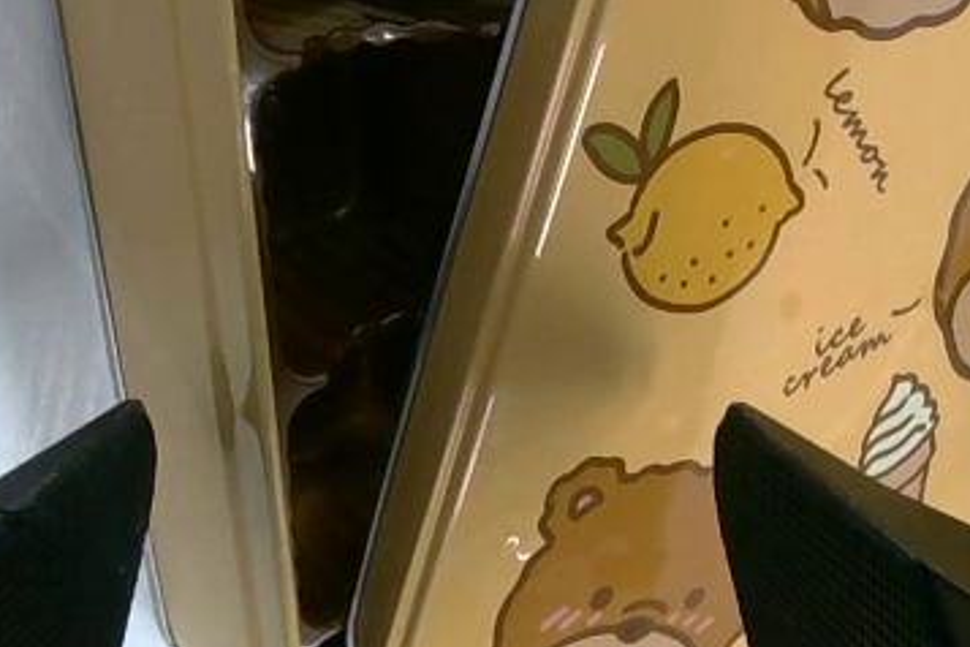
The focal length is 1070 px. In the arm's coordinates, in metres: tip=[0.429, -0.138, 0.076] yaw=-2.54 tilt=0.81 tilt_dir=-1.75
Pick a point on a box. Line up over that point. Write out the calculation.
Box: pixel (169, 191)
Going straight down, the gripper lands at: (429, 434)
Error right in the image ≈ -0.026 m
Error up in the image ≈ 0.034 m
Image right, in the arm's axes = (cos(yaw), sin(yaw)) = (cos(-2.54), sin(-2.54)) = (-0.824, -0.566)
Image up, in the arm's axes = (-sin(yaw), cos(yaw)) = (0.566, -0.824)
Move = error right × image right + error up × image up = -0.026 × (-0.824, -0.566) + 0.034 × (0.566, -0.824) = (0.041, -0.013) m
Target = tip + move = (0.429, -0.138) + (0.041, -0.013) = (0.470, -0.151) m
Length of the move = √(0.041² + (-0.013)²) = 0.043 m
Already lined up (within 0.02 m)? 0.043 ≥ 0.02, so no
